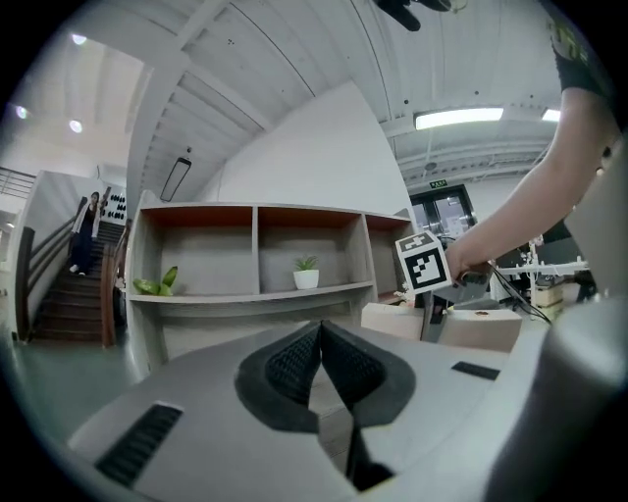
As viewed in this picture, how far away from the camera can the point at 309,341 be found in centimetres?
9.2

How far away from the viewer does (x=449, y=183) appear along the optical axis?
6.929ft

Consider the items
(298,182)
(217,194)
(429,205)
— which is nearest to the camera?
(298,182)

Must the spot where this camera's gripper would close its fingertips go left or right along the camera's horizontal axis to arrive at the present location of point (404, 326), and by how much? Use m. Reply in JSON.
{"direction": "right", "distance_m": 0.153}

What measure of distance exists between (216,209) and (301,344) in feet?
1.191

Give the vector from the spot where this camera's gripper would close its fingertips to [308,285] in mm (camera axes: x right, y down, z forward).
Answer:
(-31, 40, 265)

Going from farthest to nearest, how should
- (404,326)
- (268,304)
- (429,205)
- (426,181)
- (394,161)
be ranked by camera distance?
(429,205), (426,181), (394,161), (268,304), (404,326)

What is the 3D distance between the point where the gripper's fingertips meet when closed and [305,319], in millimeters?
368

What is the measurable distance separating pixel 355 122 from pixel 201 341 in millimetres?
1457

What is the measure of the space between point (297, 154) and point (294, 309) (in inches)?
46.04

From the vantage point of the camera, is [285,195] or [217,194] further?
[217,194]

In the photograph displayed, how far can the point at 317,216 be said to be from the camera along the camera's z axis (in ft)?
1.401

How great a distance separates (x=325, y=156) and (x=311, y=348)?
1.125m

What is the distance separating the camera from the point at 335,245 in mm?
535

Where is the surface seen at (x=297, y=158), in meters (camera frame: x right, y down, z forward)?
(-0.158, -0.737, 1.075)

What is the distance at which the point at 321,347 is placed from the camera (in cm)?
10.3

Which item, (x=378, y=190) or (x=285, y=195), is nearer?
(x=378, y=190)

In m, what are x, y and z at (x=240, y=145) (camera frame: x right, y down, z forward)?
(-1.072, -1.463, 1.688)

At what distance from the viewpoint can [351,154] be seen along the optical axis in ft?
2.779

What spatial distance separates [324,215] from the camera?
0.428 m

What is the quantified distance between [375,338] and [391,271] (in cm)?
60.4

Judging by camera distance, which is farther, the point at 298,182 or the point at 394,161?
the point at 298,182

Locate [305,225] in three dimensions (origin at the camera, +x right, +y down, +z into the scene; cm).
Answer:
(-3.9, -8.3, 48.7)

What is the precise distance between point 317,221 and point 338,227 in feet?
0.364

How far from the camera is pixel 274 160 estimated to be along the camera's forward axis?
122.5 cm

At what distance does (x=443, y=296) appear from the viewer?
17.0cm

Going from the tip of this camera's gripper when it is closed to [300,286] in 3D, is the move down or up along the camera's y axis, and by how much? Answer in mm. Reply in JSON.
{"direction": "down", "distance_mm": 43}
